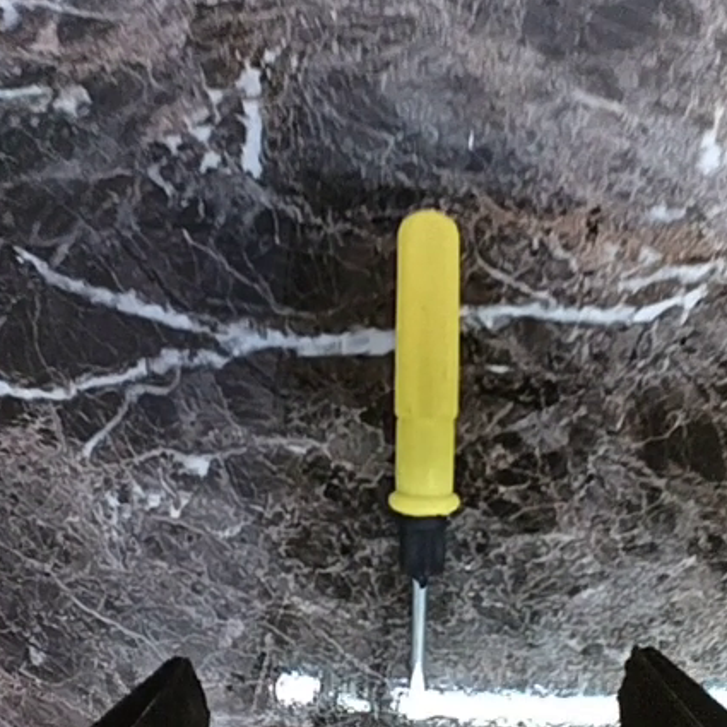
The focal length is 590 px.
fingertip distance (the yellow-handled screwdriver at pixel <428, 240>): 10.9 centimeters
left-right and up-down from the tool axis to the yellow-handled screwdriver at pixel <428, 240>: 0.4 centimeters right and 5.8 centimeters up
